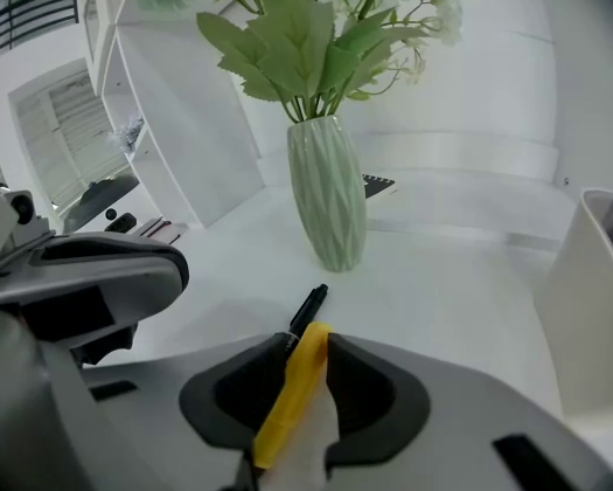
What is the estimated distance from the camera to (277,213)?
0.321 m

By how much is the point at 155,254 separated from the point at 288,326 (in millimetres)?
107

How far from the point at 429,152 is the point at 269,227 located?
12.77 inches

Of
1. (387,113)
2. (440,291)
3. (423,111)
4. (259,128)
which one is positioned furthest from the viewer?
(259,128)

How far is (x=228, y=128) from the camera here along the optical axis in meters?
0.378

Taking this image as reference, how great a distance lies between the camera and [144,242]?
0.077m

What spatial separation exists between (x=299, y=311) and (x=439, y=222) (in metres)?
0.172

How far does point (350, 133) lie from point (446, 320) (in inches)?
14.46

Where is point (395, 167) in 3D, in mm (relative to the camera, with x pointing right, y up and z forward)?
(178, 157, 317)

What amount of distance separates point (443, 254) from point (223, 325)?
0.728 ft

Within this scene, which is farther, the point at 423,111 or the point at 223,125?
the point at 223,125

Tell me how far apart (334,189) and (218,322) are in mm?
161

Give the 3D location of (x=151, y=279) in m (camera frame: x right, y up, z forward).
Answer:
(-0.070, -0.015, 0.064)

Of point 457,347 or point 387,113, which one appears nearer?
point 457,347

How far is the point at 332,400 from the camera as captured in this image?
0.279ft

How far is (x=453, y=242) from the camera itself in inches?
5.88

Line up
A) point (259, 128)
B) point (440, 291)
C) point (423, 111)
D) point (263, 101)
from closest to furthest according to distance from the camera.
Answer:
1. point (440, 291)
2. point (423, 111)
3. point (263, 101)
4. point (259, 128)

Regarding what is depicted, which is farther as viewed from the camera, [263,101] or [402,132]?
[263,101]

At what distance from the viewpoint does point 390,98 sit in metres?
0.252

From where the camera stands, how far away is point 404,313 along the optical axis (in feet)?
0.379

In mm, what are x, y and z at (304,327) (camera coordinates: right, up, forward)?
(-2, -63, 127)

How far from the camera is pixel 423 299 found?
11.9cm

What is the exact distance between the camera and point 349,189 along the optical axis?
0.111 metres
